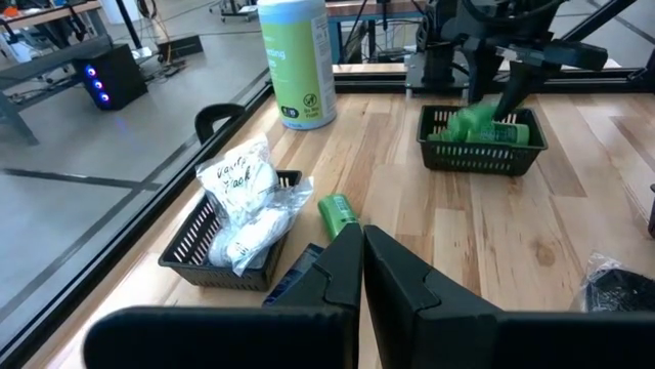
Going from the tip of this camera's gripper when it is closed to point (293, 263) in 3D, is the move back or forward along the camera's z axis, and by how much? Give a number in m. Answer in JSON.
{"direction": "forward", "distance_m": 0.264}

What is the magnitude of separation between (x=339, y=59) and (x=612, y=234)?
1763 mm

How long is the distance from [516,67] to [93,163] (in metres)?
2.944

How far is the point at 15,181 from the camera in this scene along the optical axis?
2.413 metres

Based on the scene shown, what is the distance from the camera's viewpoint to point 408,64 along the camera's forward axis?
753mm

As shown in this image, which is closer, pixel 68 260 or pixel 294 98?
pixel 294 98

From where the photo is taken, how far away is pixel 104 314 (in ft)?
1.141

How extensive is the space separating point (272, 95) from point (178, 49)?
4402 mm

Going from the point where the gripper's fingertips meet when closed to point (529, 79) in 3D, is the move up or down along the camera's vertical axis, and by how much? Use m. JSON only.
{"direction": "up", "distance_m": 0.140}

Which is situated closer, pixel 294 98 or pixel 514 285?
pixel 514 285

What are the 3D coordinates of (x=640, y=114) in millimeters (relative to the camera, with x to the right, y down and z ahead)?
(506, -119, 534)

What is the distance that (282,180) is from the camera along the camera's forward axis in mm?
421

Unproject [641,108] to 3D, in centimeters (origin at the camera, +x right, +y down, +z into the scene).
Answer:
(52.1, -13.2, 54.8)

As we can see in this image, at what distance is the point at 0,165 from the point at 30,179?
505mm

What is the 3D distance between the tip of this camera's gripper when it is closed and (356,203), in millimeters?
334

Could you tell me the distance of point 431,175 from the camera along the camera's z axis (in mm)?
469

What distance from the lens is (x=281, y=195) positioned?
1.241ft

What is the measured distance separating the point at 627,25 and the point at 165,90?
15.932 feet

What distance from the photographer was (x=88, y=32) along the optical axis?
3.597m

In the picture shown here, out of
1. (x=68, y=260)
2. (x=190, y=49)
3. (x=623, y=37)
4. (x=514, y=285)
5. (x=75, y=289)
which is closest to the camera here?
(x=514, y=285)

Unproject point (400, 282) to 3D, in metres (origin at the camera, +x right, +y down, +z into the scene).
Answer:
(0.014, 0.019, 0.067)

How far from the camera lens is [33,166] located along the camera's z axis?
101.39 inches

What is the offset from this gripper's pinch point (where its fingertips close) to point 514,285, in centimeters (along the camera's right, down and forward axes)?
(17.0, 7.6, 21.1)

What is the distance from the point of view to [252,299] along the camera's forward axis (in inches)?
13.51

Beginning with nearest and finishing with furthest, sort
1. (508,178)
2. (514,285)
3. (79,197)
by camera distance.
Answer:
(514,285), (508,178), (79,197)

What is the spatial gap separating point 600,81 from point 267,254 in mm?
678
